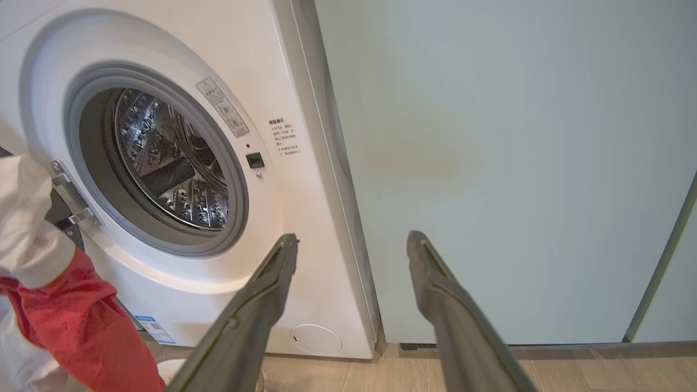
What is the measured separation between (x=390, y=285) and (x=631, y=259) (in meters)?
0.345

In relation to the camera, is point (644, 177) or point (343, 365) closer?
point (644, 177)

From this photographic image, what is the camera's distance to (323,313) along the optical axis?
50.7cm

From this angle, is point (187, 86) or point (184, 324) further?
point (184, 324)

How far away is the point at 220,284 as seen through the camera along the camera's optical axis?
54.4 centimetres

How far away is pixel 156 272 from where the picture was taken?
0.563m

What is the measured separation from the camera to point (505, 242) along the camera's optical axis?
0.377 meters

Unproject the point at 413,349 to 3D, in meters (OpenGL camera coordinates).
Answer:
(0.142, -0.335, -0.578)

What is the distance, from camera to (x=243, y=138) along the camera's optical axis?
37.8 cm

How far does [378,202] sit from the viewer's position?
377 millimetres

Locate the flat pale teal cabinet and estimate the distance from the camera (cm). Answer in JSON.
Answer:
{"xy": [493, 164], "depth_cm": 32.7}

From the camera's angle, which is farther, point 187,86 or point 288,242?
point 187,86

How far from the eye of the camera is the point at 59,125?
1.387 ft

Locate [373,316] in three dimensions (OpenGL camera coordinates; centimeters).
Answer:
(5.0, -24.0, -52.8)

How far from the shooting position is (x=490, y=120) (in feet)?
1.001

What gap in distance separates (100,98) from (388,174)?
470 millimetres

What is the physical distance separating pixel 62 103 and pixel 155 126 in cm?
28.8

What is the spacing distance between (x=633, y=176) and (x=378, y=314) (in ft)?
1.504
